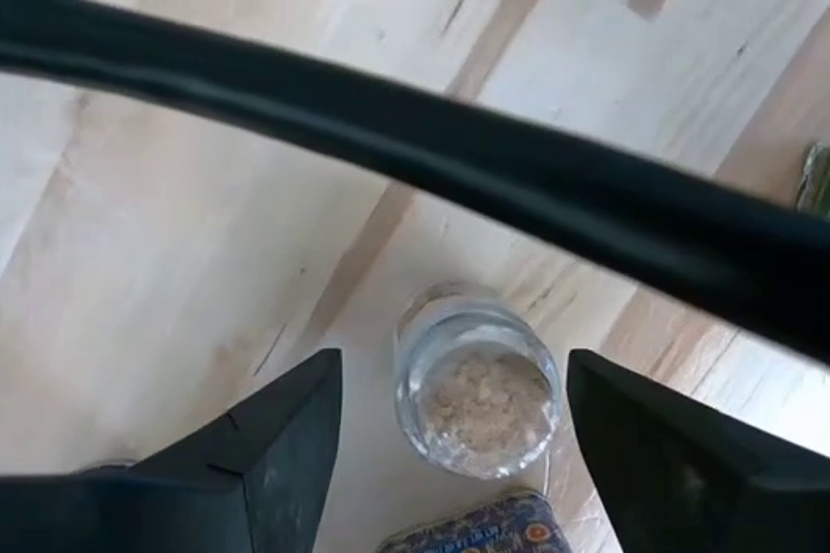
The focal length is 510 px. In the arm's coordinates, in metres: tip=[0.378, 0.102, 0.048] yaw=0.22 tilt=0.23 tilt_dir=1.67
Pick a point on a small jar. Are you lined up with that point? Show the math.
Small jar: pixel (479, 397)
Spot straight below the gripper: (459, 369)
Offset right in the image ≈ 0.004 m
Offset up in the image ≈ -0.006 m
Image right, in the arm's axes = (cos(yaw), sin(yaw)) = (cos(0.22), sin(0.22)) = (0.976, 0.218)
Image up, in the arm's axes = (-sin(yaw), cos(yaw)) = (-0.218, 0.976)
Move = offset right · image right + offset up · image up = 0.004 · (0.976, 0.218) + (-0.006) · (-0.218, 0.976) = (0.005, -0.005) m
Goal = tip + move = (0.378, 0.102) + (0.005, -0.005) = (0.383, 0.097) m
Distance to move = √(0.005² + (-0.005)²) = 0.007 m
Lined up (within 0.02 m)? 0.007 < 0.02, so yes
